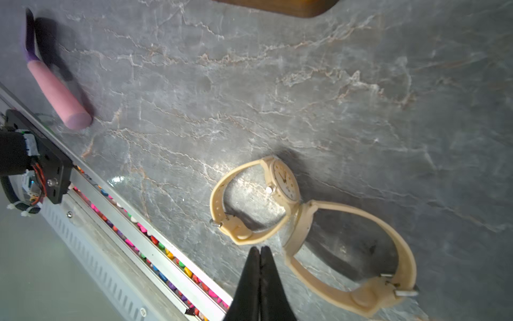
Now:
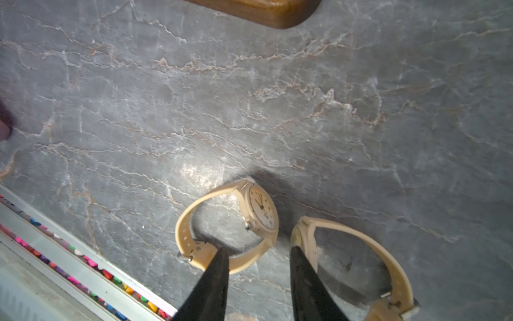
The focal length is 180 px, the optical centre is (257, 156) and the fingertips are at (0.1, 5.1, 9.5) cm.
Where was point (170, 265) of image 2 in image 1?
[204, 234]
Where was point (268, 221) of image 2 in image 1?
[290, 194]
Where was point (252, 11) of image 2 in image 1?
[282, 3]
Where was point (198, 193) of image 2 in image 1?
[229, 170]
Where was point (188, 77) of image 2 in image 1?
[225, 69]
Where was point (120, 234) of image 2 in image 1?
[165, 205]
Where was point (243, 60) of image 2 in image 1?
[272, 50]
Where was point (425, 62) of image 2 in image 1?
[463, 36]
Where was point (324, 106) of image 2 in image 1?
[350, 87]
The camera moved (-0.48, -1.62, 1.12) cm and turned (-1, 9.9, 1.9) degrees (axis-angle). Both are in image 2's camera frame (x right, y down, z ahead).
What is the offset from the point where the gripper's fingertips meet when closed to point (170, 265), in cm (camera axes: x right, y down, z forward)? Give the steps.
Match in image 1: (204, 234)
Lens distortion: small
Without the rotation = (204, 234) rotated by (1, -9.9, -1.9) degrees = (171, 238)
Shift in y = 238 - 265 = -27 px
Pixels from centre = 238 - 156 = 82 px
Depth = (focal length × move down - pixels from centre × move ahead) / shift = (180 × (-1.62) - 82 × 1.12) / (-27) = (-291.6 - 91.84) / (-27) = -383.44 / (-27) = 14.2 cm
Right of the camera ≈ -6.9 cm
Down from the camera ≈ 8.0 cm
Offset = (right, down, depth) - fingertips = (-6.9, 8.0, 14.2) - (0.1, 5.1, 9.5) = (-7.0, 2.9, 4.7) cm
Between the fingers? no
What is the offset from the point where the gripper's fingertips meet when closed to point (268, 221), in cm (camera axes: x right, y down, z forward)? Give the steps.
Match in image 1: (290, 194)
Lens distortion: small
Without the rotation = (290, 194) rotated by (1, -9.9, -1.9) degrees = (260, 190)
Shift in y = 190 - 221 = -31 px
Pixels from centre = 190 - 156 = 34 px
Depth = (focal length × move down - pixels from centre × move ahead) / shift = (180 × (-1.62) - 34 × 1.12) / (-31) = (-291.6 - 38.08) / (-31) = -329.68 / (-31) = 10.6 cm
Right of the camera ≈ 0.7 cm
Down from the camera ≈ 3.6 cm
Offset = (right, down, depth) - fingertips = (0.7, 3.6, 10.6) - (0.1, 5.1, 9.5) = (0.6, -1.5, 1.1) cm
Between the fingers? no
